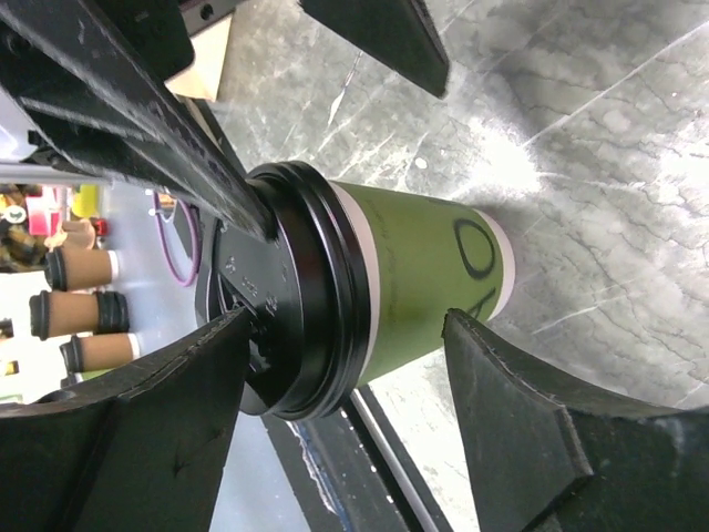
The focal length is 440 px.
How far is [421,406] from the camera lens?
254 mm

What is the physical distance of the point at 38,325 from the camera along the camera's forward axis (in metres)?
0.708

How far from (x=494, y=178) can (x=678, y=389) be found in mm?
112

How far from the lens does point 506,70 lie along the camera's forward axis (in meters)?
0.196

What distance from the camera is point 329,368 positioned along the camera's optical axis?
12.9 centimetres

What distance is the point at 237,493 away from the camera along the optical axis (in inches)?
18.49

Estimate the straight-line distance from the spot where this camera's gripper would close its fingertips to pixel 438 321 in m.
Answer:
0.033

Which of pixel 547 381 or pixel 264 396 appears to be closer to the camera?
pixel 547 381

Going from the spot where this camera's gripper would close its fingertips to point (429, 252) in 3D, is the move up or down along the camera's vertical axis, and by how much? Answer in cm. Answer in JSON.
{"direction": "up", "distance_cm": 2.2}

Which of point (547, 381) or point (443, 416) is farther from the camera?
point (443, 416)

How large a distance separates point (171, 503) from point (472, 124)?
0.194m

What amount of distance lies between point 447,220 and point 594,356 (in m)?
0.084

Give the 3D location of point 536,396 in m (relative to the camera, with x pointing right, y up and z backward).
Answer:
(0.030, -0.023, -0.076)

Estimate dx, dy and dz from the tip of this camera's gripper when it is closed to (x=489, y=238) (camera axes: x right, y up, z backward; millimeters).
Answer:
(59, 29, -35)

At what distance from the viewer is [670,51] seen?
0.149 meters

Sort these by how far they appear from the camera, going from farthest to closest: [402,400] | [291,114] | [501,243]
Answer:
1. [291,114]
2. [402,400]
3. [501,243]

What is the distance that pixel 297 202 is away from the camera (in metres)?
0.130

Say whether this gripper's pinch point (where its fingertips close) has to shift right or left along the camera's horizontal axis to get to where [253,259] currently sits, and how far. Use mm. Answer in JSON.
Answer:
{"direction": "left", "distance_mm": 30}

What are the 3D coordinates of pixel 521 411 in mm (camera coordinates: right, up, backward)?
(29, -27, -78)

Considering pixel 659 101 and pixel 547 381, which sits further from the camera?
pixel 659 101

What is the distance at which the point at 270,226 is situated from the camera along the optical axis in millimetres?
126

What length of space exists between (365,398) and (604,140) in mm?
210

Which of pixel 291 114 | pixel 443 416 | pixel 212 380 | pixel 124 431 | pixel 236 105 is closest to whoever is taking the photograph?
pixel 124 431

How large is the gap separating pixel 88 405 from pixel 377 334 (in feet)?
0.267

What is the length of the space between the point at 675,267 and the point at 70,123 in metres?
0.211

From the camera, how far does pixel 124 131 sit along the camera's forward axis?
0.122 meters

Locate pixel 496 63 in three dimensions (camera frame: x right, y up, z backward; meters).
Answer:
(0.062, 0.092, -0.200)
